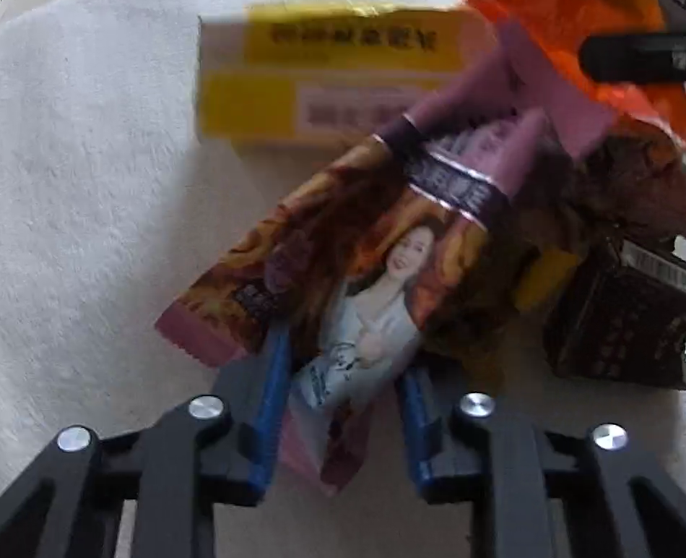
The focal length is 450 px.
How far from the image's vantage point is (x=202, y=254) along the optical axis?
0.531ft

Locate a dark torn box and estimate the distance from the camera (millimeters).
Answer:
(622,329), 128 millimeters

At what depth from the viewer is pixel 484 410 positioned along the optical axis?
78 mm

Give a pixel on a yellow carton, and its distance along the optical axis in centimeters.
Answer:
(326, 76), 13.7 centimeters

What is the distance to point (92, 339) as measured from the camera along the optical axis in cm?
14.6

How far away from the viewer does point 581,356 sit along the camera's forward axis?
0.14 meters

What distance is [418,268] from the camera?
0.10 m

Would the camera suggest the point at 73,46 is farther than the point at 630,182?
Yes

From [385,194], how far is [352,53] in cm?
5.4

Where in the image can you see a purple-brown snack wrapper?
(347,278)

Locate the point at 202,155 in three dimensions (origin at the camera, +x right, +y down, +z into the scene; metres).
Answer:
(-0.060, -0.051, 0.178)

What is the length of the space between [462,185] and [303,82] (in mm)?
71

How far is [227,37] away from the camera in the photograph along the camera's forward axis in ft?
0.43

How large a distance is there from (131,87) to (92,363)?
0.444ft

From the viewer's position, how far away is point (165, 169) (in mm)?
174

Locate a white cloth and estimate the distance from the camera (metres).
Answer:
[58, 191], 0.165 metres

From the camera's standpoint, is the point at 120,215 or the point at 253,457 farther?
the point at 120,215

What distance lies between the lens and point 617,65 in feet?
0.31

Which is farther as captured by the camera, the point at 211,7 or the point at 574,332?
the point at 211,7

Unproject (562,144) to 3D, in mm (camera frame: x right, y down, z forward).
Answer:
(57, -33, 101)

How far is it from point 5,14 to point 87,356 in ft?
2.15
